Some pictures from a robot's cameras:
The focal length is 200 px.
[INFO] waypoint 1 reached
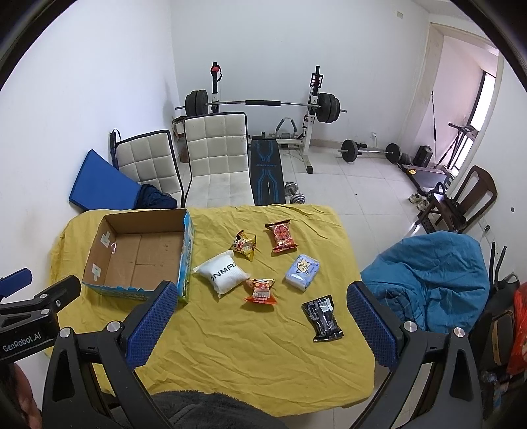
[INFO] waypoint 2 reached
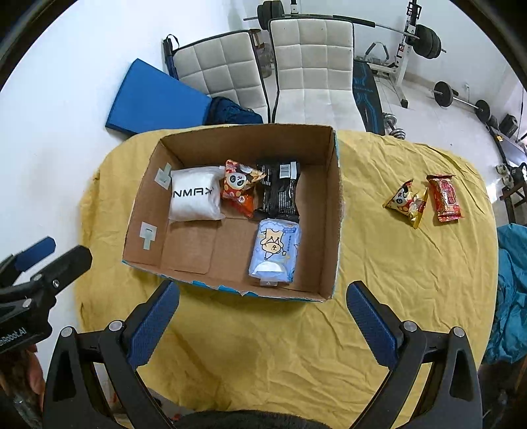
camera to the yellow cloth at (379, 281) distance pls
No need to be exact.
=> 12 inches
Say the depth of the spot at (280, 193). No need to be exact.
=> 13 inches
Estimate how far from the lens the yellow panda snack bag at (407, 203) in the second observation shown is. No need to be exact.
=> 11 inches
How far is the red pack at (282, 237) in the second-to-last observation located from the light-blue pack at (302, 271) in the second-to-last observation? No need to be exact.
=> 5 inches
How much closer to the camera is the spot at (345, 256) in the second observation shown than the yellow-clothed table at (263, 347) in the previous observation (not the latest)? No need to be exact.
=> 5 inches
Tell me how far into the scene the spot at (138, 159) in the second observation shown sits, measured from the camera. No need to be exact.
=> 18 inches
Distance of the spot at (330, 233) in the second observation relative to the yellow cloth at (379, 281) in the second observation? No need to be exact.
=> 5 inches
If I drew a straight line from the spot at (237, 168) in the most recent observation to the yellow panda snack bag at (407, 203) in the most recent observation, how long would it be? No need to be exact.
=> 12 inches
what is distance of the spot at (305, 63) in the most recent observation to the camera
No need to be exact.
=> 29 inches
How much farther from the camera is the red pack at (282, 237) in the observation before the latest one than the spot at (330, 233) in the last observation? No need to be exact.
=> 13 inches
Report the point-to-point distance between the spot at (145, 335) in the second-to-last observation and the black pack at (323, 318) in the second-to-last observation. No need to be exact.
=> 19 inches
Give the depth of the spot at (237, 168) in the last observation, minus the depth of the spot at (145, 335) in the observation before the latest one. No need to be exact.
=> 11 inches
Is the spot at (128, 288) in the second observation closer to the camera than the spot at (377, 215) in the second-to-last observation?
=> Yes
